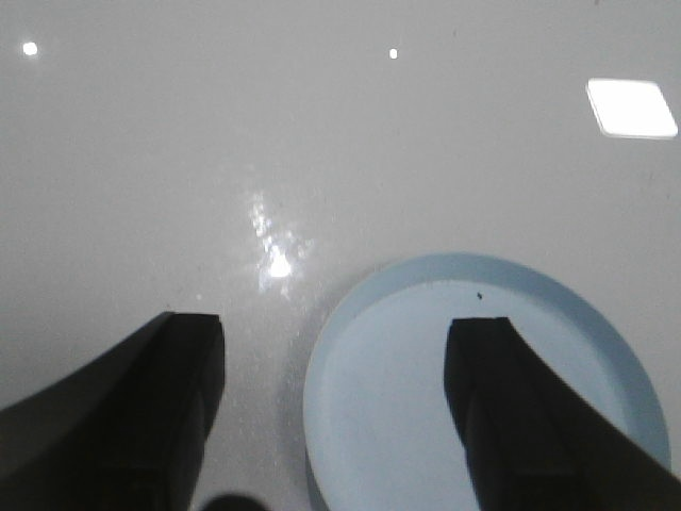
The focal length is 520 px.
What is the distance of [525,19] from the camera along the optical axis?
0.504m

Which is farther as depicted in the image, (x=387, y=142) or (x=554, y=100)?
(x=554, y=100)

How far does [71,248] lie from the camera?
330 mm

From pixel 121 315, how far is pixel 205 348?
0.233 meters

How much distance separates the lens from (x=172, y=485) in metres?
0.076

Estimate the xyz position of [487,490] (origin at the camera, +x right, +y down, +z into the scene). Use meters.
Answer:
(0.023, 0.040, 0.082)

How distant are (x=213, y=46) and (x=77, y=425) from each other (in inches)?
16.92

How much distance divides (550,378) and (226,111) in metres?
0.361

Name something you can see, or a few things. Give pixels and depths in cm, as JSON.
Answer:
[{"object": "plate", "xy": [383, 352], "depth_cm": 30.3}]

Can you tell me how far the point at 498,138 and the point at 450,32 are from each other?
13.8 cm

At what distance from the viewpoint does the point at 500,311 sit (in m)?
0.324

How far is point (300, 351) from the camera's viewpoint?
0.987 feet

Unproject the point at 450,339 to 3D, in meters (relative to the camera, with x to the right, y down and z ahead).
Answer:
(0.022, 0.022, 0.107)

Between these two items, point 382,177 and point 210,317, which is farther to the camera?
point 382,177

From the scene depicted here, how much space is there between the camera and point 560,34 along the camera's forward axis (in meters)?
0.492

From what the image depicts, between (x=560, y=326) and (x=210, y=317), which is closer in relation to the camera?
(x=210, y=317)

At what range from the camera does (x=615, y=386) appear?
30.2 centimetres

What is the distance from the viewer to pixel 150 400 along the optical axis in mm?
85
